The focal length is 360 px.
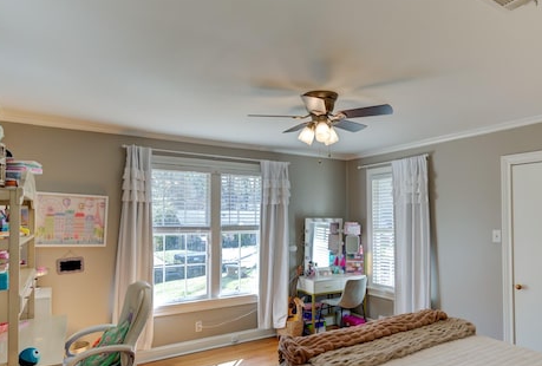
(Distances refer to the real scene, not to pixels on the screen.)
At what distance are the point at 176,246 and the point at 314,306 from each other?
1.85m

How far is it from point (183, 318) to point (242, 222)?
128 centimetres

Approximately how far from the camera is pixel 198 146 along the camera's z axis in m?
4.23

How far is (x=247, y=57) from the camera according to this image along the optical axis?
82.3 inches

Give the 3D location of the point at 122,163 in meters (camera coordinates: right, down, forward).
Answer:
(-1.50, -0.19, 3.79)

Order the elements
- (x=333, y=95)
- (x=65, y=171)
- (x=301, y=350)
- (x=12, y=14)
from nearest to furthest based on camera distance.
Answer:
1. (x=12, y=14)
2. (x=301, y=350)
3. (x=333, y=95)
4. (x=65, y=171)

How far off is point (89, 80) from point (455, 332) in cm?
308

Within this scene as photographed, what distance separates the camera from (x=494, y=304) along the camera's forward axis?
3.38 meters

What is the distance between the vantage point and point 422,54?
2.02m

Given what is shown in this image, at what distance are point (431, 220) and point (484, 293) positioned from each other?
37.1 inches

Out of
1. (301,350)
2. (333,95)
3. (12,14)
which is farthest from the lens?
(333,95)

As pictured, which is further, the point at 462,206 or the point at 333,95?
the point at 462,206

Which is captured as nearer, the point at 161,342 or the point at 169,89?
the point at 169,89

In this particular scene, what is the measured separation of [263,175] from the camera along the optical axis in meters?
4.50

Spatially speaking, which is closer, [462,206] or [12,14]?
[12,14]

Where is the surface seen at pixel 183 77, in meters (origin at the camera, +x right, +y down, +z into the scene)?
(-0.55, -0.67, 2.40)

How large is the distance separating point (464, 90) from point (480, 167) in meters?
1.43

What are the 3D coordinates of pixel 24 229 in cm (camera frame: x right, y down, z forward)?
(-153, 30, 233)

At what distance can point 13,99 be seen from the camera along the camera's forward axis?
296cm

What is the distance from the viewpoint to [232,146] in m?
4.41

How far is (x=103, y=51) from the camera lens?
2.07 metres

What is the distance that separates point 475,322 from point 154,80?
12.1 ft

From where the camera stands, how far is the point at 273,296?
443 centimetres
